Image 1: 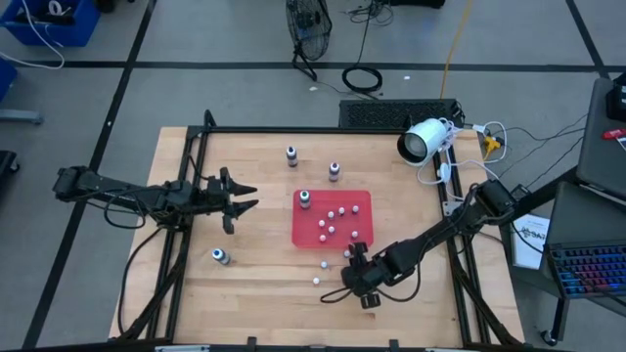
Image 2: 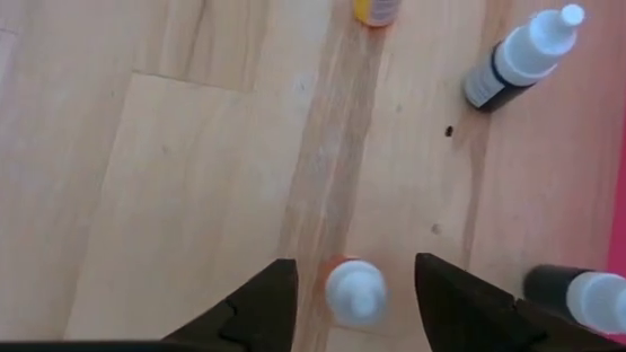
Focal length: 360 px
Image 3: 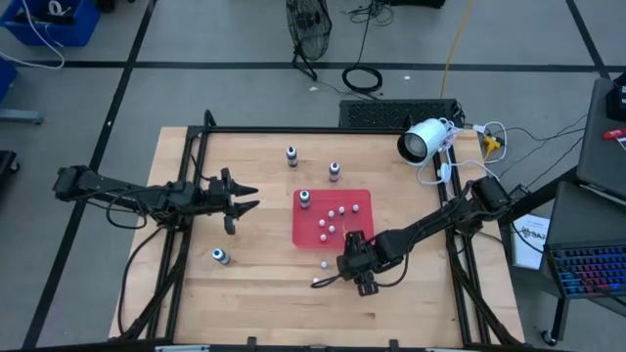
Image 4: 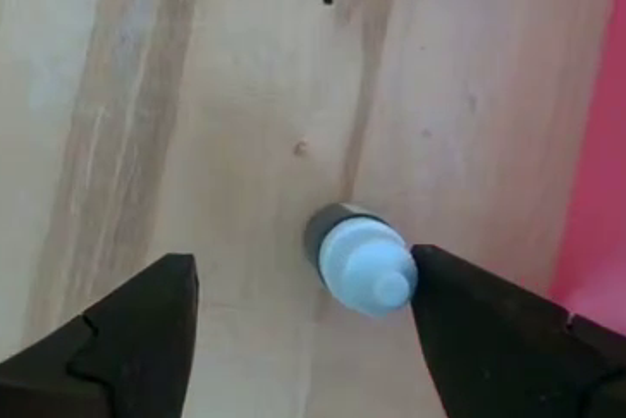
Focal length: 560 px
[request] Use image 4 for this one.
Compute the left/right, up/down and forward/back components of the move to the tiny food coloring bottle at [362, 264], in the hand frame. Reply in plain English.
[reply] Relative to the jaws and in their own frame, the tiny food coloring bottle at [362, 264] is 0.010 metres to the right, 0.003 metres up and 0.004 metres back.
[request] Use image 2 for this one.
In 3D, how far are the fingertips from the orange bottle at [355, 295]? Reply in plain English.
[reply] Straight-line range from the fingertips to the orange bottle at [355, 295]: 0.018 metres.
